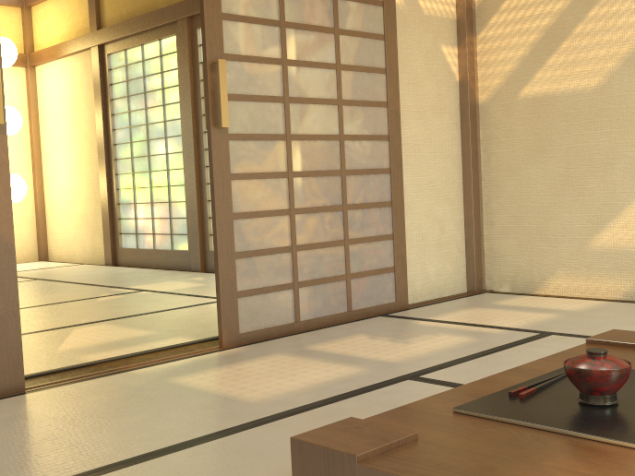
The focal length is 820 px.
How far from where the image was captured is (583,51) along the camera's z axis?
15.1ft

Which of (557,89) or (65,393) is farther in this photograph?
(557,89)

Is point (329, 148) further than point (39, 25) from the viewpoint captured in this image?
No

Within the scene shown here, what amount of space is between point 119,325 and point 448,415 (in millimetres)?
3421

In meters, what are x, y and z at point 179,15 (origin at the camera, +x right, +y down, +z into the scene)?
(-1.20, -1.94, 7.10)

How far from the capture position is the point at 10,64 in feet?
27.8

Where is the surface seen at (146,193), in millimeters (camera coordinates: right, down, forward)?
(-1653, -432, 7855)

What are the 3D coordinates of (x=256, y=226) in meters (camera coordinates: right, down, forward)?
(-0.29, -0.05, 3.82)

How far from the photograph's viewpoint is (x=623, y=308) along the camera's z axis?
424 centimetres

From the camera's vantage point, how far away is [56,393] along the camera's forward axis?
296 cm

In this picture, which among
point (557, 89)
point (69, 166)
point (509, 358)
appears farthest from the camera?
point (69, 166)

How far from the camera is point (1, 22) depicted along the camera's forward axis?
29.6 ft

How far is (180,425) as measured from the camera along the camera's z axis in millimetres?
2479

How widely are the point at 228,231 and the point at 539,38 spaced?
2319mm

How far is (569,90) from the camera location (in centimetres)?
470

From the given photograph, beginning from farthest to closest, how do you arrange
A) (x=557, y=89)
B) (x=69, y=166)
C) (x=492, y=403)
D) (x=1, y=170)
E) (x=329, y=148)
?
1. (x=69, y=166)
2. (x=557, y=89)
3. (x=329, y=148)
4. (x=1, y=170)
5. (x=492, y=403)

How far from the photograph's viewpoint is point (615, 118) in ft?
14.8

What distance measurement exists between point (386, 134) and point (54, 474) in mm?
2855

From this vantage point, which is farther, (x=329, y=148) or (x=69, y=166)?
(x=69, y=166)

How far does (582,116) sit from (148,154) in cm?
440

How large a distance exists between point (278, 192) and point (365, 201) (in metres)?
0.63

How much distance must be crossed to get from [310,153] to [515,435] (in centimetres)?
299

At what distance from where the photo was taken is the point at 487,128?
510cm
